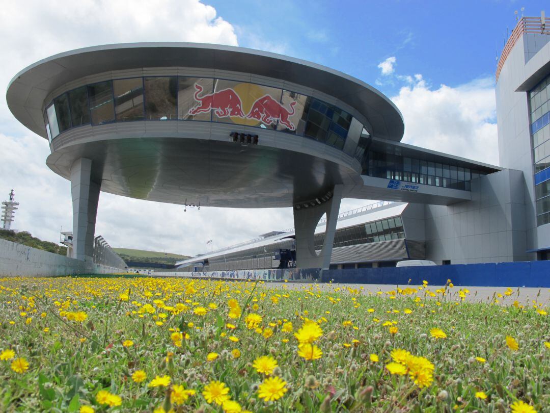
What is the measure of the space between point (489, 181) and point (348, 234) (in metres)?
26.9

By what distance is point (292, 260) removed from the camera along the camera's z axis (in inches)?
2399

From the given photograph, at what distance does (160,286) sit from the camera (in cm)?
876

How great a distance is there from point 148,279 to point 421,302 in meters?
10.5

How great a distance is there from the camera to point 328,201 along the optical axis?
43906 mm

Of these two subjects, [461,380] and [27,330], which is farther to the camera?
[27,330]

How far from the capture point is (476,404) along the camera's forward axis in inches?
96.3

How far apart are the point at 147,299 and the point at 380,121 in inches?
1369

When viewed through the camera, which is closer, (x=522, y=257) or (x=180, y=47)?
(x=180, y=47)

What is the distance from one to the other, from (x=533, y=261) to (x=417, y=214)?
43.6 m

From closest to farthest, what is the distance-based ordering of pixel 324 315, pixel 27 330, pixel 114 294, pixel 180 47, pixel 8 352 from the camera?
pixel 8 352
pixel 27 330
pixel 324 315
pixel 114 294
pixel 180 47

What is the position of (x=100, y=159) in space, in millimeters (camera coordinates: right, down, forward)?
(-15356, -4091, 34500)

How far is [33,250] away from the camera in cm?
1983

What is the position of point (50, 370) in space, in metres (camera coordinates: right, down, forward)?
(-1.44, 1.06, 2.53)

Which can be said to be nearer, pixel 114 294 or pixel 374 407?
pixel 374 407

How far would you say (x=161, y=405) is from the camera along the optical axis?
1772mm

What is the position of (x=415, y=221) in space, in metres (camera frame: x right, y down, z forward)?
(21.33, 2.28, 59.75)

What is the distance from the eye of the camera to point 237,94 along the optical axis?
29.0 metres

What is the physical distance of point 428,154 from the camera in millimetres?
47844

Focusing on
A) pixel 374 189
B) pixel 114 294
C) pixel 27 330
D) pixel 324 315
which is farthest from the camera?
pixel 374 189

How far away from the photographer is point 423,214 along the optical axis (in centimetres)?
6050

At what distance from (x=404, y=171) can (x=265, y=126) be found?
24404mm

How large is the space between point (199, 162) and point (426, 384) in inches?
1333
